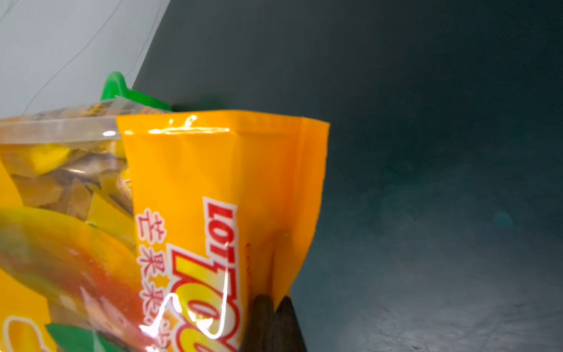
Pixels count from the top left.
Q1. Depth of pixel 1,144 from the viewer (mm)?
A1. It's 98 millimetres away.

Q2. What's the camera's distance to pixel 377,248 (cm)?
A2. 22.0 centimetres from the camera.

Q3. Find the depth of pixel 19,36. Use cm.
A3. 43.4 centimetres from the camera.

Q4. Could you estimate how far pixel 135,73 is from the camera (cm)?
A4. Looks like 59.0 centimetres.

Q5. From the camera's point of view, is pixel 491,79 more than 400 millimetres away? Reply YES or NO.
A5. NO.

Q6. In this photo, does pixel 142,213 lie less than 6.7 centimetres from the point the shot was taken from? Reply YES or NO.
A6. NO.

